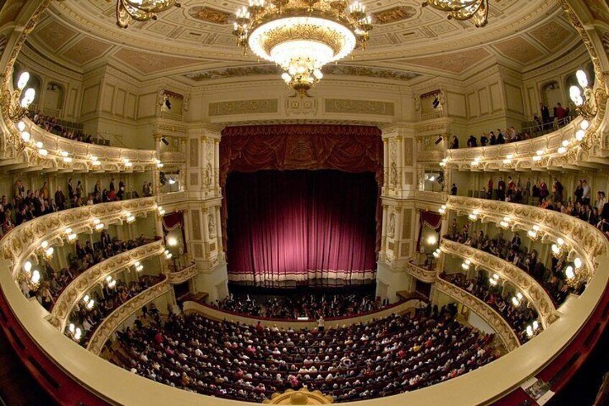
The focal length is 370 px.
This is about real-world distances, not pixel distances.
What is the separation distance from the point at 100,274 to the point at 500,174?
16.2 m

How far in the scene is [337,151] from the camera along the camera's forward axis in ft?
64.6

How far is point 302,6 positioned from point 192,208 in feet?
44.5

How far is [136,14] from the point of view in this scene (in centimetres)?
620

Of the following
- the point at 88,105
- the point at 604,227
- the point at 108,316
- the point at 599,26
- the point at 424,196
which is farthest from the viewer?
the point at 424,196

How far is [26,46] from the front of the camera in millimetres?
12492

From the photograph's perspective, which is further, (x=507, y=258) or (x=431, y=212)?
(x=431, y=212)

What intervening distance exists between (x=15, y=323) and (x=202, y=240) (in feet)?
49.0

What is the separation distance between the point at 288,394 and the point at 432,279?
49.3ft

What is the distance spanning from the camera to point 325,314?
60.3ft

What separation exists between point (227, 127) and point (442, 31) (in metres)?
10.9

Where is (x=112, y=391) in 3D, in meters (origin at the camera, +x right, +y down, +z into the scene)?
(-1.54, 1.50, 2.99)

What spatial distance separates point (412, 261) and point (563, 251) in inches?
332

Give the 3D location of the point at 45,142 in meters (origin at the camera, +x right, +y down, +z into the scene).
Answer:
(-7.31, -1.70, 10.55)

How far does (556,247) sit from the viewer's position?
392 inches

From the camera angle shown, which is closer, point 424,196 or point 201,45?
point 201,45

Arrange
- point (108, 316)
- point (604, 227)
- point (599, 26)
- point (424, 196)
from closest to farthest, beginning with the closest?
1. point (599, 26)
2. point (604, 227)
3. point (108, 316)
4. point (424, 196)

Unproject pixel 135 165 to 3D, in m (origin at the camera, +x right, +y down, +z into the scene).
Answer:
(-7.21, -1.59, 15.91)

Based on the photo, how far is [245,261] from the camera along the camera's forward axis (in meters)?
22.2

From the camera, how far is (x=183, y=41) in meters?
14.0

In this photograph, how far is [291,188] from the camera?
22.6m

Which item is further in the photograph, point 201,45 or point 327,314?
point 327,314

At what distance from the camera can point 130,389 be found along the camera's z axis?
9.87 ft
